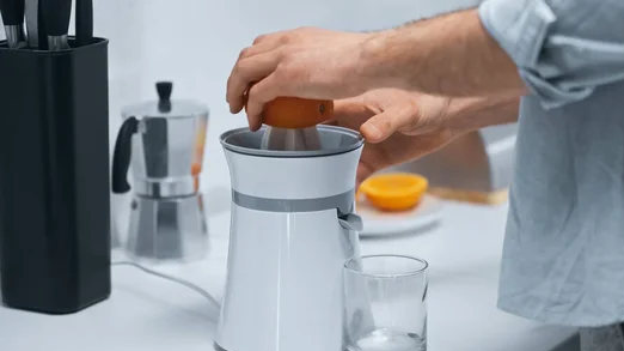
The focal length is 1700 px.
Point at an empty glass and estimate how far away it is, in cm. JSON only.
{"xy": [385, 313], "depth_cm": 161.5}
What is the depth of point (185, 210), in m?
1.908
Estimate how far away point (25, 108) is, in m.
1.670
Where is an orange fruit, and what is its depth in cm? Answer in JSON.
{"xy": [297, 113], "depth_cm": 157.4}
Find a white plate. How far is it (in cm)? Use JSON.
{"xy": [398, 218], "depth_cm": 204.8}
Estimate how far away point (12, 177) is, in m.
1.695
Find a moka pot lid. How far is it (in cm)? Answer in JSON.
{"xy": [166, 106], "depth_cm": 188.5}
